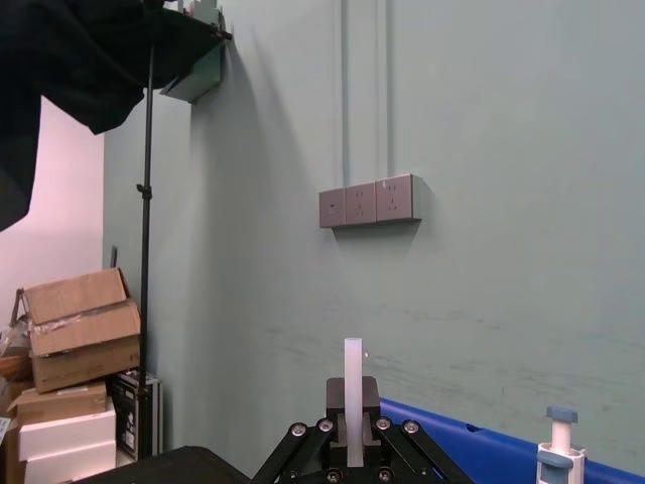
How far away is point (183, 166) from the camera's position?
1.554 metres

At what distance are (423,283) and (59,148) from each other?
2.335 m

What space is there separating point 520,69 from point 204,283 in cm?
116.5

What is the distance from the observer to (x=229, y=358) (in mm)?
1293

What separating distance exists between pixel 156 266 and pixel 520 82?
5.111 ft

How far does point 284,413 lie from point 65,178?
1.998 m

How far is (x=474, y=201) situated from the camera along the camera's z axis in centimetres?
70.6

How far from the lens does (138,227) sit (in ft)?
6.443

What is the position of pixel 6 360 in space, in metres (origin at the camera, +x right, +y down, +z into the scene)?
(-1.405, 0.492, 1.728)

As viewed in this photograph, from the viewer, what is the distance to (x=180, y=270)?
1.565m

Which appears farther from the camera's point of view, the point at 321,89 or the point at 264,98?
the point at 264,98

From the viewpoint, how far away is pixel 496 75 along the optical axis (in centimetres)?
68.2

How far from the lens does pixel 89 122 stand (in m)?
1.101

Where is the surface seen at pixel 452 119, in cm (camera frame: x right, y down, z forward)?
(23.5, -24.1, 73.9)

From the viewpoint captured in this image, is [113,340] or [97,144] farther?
[97,144]

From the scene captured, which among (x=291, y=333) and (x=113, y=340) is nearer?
(x=291, y=333)

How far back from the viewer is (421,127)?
785mm
